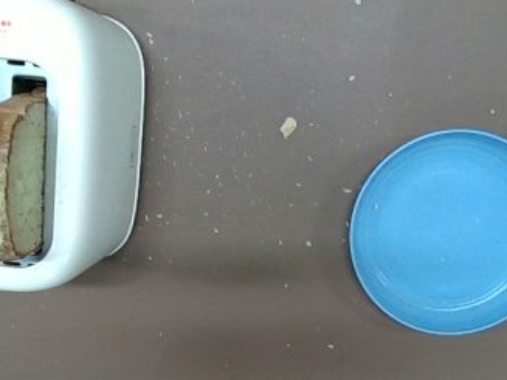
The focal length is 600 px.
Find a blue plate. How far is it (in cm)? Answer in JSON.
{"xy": [455, 222], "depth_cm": 58.4}
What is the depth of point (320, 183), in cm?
58.7
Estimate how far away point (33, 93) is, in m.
0.428
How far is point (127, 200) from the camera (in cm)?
55.3
